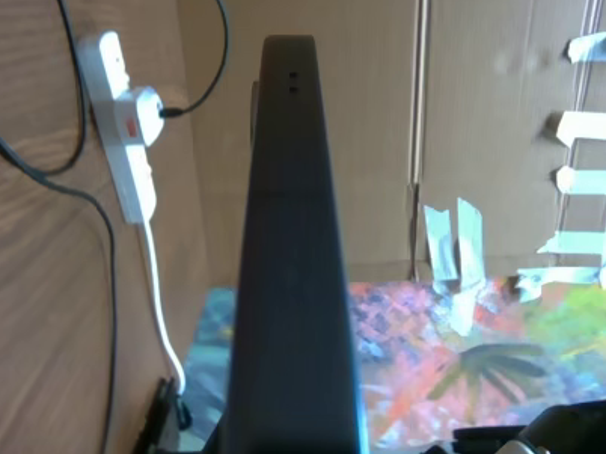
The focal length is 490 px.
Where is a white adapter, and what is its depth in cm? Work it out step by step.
Pixel: (130, 121)
Edges: (99, 134), (160, 116)
Size in the image = √((160 − 99)² + (134 − 116)²) = 64 px
True size ≈ 6.5 cm
Depth = focal length × true size / size in the image = 490 × 6.5 / 64 = 49.8 cm
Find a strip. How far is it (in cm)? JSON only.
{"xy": [588, 125], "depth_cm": 95.3}
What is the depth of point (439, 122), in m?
0.951
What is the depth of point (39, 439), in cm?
36.9
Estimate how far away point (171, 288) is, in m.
0.750
